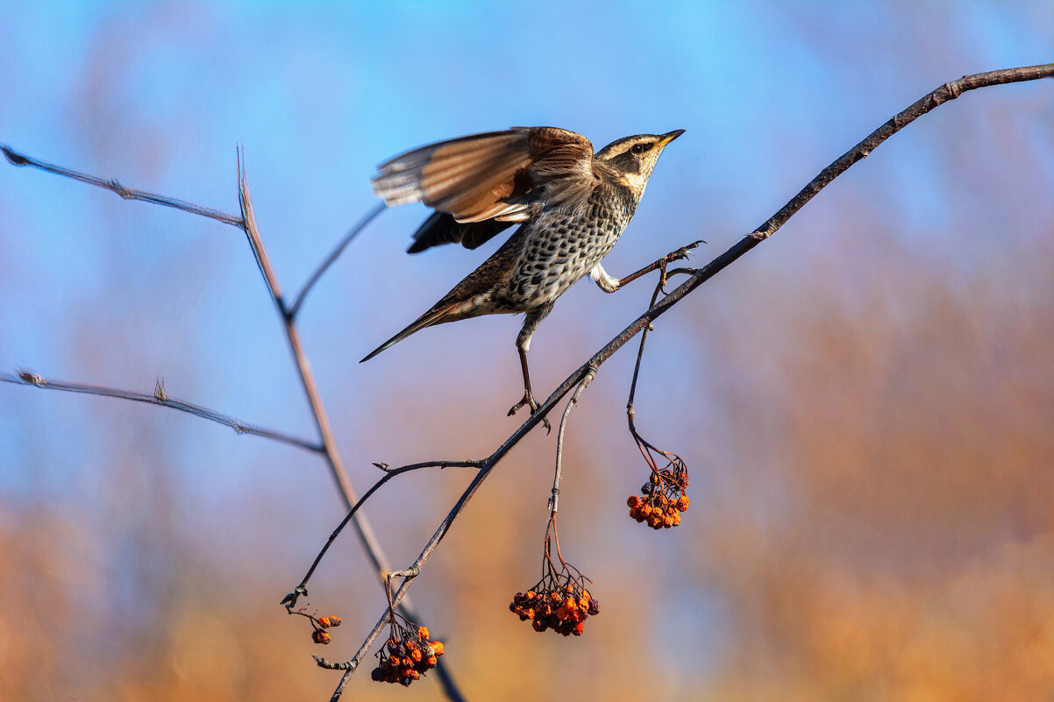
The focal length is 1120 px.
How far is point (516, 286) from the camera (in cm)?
85.6
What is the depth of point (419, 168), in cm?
70.2
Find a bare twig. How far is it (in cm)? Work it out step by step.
Pixel: (355, 507)
Edge pixels: (281, 602), (478, 461)
Size in pixels = √((478 - 281)² + (602 - 461)²) = 242 px
Actual size ≈ 13.0 cm
Depth = focal length · actual size / size in pixels = 1120 · 13.0 / 242 = 60.2 cm
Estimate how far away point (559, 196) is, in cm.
85.0
